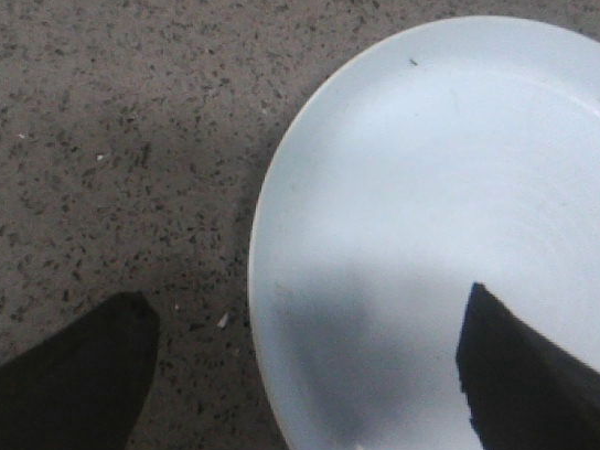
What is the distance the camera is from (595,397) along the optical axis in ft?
0.245

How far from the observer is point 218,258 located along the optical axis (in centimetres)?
17.9

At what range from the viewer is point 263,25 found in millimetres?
200

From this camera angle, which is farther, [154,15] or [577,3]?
[577,3]

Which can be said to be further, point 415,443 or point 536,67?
point 536,67

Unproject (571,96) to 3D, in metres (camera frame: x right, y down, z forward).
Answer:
(0.110, -0.052, 0.216)

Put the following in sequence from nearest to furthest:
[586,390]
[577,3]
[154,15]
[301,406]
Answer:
[586,390] < [301,406] < [154,15] < [577,3]

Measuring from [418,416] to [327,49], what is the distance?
0.134 meters

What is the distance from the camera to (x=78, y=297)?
16.8 centimetres

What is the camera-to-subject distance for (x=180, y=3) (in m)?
0.197

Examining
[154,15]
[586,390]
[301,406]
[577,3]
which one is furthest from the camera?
[577,3]

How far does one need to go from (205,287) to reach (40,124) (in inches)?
2.98

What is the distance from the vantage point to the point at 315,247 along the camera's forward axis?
0.181m

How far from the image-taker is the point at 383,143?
0.194 metres

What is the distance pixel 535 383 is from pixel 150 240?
0.126 metres

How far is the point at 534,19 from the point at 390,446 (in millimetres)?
178

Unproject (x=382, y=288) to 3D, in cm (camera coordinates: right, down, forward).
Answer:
(2.8, 2.2, 18.5)

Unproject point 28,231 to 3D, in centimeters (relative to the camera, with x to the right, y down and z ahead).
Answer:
(-8.4, 0.2, 17.0)

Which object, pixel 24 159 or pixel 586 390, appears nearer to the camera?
pixel 586 390

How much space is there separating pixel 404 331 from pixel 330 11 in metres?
0.123

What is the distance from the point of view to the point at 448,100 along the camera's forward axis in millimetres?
201

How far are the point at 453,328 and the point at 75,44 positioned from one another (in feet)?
0.531

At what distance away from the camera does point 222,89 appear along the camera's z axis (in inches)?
7.55
